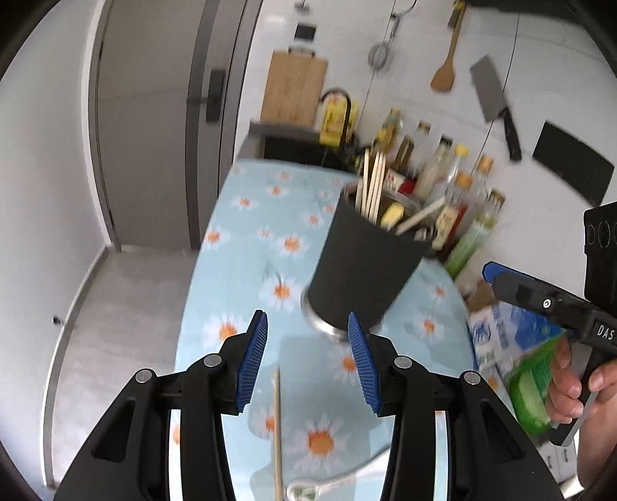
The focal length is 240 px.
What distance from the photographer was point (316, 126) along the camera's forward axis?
1045 millimetres

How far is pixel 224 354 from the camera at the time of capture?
0.271 ft

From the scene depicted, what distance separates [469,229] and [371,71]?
0.967 m

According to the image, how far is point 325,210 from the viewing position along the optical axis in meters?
0.525

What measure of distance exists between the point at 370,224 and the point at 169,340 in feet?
4.038

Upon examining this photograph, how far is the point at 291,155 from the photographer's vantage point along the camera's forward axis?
1.052m

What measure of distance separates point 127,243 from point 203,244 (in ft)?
4.938

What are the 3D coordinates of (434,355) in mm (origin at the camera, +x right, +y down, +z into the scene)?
(179, 141, 289)

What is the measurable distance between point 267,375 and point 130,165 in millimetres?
1403

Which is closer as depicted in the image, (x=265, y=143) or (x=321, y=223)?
(x=321, y=223)

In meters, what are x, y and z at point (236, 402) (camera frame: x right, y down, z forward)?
(-0.022, 0.044, 0.061)

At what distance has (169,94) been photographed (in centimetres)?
80.9

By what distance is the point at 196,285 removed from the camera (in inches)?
11.67

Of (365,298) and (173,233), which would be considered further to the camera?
(173,233)

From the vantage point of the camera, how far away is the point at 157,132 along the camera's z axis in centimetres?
92.6

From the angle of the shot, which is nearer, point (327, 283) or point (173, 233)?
point (327, 283)

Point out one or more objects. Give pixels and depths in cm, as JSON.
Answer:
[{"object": "pale-blue daisy-print cloth", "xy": [246, 216], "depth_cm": 44.5}]

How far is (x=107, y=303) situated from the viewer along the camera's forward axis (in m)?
1.034
